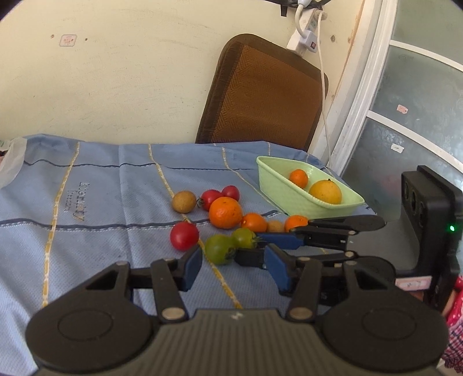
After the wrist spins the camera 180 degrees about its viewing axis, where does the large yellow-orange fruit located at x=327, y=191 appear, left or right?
Left
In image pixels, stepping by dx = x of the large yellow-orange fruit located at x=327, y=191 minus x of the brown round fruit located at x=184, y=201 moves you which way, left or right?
Right
